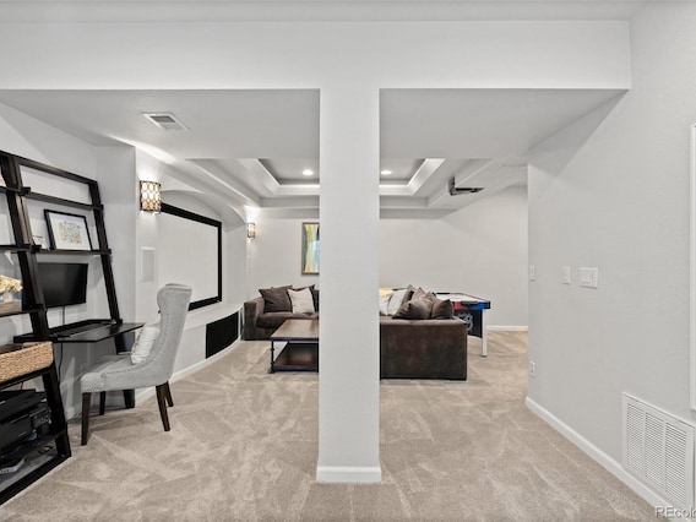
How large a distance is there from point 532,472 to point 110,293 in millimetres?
3560

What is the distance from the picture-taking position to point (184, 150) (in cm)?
348

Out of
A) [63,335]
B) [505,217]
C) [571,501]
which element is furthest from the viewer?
[505,217]

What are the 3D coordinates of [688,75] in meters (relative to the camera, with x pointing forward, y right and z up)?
(1.87, 1.67, 0.91)

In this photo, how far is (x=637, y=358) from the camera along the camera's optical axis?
2188 millimetres

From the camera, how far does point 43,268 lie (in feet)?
9.00

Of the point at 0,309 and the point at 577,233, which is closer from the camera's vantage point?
the point at 0,309

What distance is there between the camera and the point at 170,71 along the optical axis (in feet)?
7.34

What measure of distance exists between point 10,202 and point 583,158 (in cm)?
387

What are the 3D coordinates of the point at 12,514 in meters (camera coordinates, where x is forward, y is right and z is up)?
(1.94, -1.76, -1.33)

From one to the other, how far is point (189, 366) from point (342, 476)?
2749 millimetres

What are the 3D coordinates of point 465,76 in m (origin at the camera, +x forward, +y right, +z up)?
(2.25, 0.70, 1.10)

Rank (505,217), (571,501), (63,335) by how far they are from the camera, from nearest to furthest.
(571,501)
(63,335)
(505,217)

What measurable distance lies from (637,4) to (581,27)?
27 cm

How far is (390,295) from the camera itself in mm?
6145

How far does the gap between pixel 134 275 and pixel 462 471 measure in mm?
3091

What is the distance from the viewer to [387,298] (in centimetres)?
615

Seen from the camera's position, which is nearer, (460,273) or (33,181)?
(33,181)

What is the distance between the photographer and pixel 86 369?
313cm

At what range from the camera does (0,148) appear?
2491 millimetres

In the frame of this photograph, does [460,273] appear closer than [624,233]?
No

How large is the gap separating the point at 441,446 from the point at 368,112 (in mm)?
2297

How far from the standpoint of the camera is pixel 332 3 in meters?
2.10
